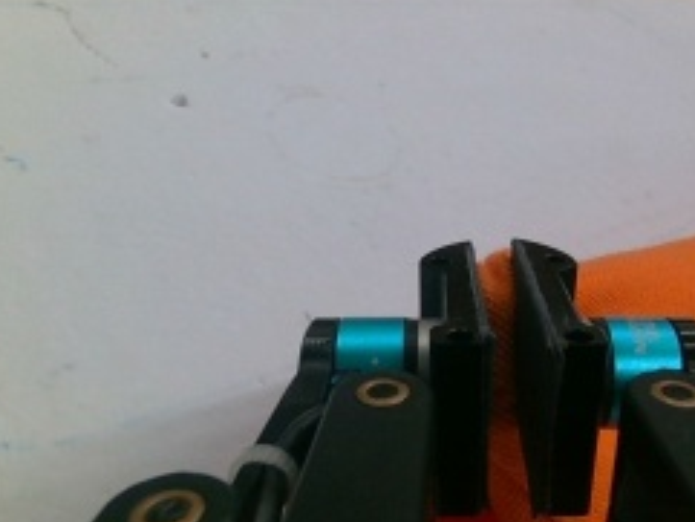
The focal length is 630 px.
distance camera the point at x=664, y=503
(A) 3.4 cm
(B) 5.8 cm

B

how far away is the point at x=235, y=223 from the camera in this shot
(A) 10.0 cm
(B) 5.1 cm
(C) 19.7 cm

C

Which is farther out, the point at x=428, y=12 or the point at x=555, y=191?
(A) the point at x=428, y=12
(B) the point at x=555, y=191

A

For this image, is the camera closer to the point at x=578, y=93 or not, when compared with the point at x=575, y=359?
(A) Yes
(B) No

B

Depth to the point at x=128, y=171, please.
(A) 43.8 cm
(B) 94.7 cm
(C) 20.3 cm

C

